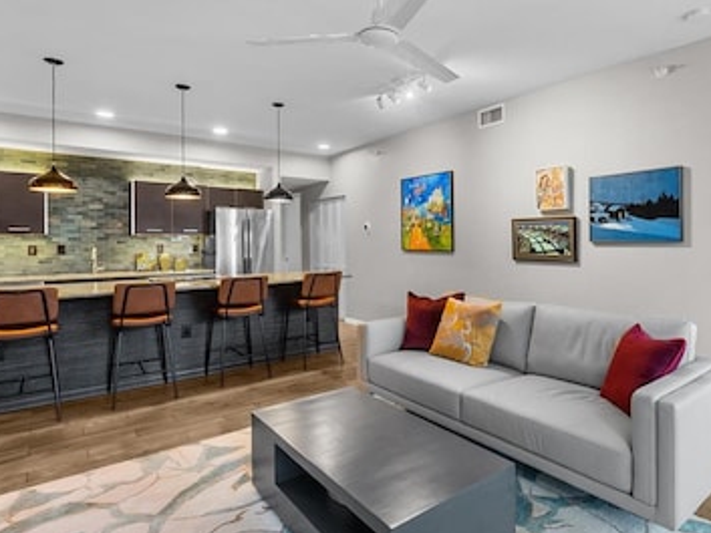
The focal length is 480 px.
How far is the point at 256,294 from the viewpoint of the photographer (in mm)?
4709

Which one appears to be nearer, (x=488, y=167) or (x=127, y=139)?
(x=488, y=167)

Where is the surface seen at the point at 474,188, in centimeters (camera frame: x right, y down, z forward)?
(137, -90, 518)

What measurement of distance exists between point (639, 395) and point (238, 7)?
3096 millimetres

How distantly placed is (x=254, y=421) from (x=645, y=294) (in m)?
3.13

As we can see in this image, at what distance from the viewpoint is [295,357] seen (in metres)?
5.56

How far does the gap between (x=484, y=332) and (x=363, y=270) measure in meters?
4.02

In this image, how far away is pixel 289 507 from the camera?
7.45ft

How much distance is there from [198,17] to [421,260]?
378 centimetres

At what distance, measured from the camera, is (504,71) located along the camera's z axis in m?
3.94

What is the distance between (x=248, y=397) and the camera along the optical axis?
167 inches

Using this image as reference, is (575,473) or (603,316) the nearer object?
(575,473)

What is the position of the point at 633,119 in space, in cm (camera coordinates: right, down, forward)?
(232, -122, 363)

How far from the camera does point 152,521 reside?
97.0 inches

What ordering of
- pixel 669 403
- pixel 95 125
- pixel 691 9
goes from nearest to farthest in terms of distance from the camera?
pixel 669 403 < pixel 691 9 < pixel 95 125

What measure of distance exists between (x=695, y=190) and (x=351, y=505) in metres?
3.29

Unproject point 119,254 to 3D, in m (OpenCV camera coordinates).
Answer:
(-3.16, -0.21, 6.94)

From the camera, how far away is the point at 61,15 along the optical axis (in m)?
3.20

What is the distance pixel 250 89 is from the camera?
4.64 metres

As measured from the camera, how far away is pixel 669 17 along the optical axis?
112 inches

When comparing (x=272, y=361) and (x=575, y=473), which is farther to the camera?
(x=272, y=361)

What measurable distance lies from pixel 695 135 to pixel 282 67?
3322mm

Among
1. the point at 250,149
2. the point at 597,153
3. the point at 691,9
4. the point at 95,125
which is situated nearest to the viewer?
the point at 691,9
